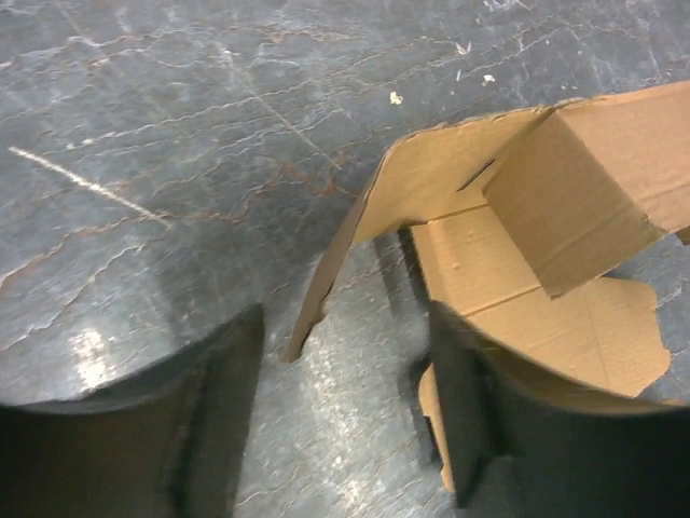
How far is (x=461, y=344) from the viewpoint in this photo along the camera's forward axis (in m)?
0.11

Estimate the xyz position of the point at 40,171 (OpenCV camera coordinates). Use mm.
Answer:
(-130, -37, 175)

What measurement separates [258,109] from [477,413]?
0.580 ft

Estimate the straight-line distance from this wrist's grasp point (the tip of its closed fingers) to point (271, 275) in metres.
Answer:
0.07

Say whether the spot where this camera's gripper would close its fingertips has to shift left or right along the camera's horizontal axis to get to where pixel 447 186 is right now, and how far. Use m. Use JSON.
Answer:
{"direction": "right", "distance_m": 0.045}

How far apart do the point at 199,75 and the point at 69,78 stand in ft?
0.18

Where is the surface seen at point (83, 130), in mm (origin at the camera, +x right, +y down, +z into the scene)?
(-117, -56, 182)

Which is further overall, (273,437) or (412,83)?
(412,83)

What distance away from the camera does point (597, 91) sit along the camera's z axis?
11.95 inches

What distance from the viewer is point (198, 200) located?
197 millimetres

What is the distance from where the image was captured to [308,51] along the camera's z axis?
224 mm

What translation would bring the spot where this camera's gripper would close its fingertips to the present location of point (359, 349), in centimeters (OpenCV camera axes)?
(0.6, 2.7, 7.0)

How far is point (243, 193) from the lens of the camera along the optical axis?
20.5 centimetres

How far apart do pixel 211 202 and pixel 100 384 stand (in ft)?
0.30

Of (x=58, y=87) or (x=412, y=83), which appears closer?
(x=58, y=87)

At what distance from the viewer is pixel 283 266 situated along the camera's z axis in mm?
209

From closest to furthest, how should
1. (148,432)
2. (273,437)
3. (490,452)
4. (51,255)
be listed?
1. (148,432)
2. (490,452)
3. (51,255)
4. (273,437)

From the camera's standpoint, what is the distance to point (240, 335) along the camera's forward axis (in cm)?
11.8

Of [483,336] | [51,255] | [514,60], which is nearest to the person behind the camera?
[483,336]

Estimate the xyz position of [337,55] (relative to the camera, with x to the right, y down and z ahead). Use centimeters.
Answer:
(-0.8, -11.2, 23.0)

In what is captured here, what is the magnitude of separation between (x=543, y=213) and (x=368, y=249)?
0.299 feet

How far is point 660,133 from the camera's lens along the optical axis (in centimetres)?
15.1

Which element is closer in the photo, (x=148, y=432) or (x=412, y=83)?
(x=148, y=432)

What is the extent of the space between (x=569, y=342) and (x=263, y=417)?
19.6 centimetres

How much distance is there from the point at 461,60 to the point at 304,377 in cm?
20.9

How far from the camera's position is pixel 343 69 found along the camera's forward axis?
0.755 ft

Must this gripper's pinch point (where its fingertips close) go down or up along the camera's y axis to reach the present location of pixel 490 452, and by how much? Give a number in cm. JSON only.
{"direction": "down", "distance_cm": 2.1}
